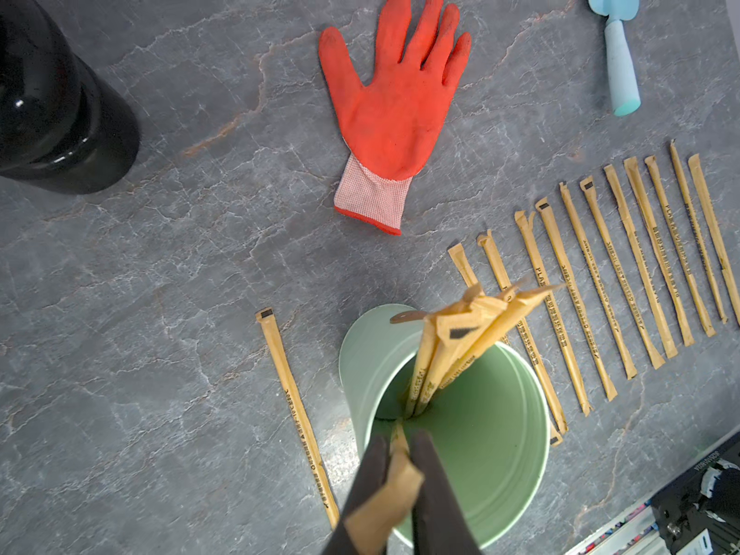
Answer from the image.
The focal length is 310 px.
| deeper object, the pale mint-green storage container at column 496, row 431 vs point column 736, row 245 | point column 736, row 245 |
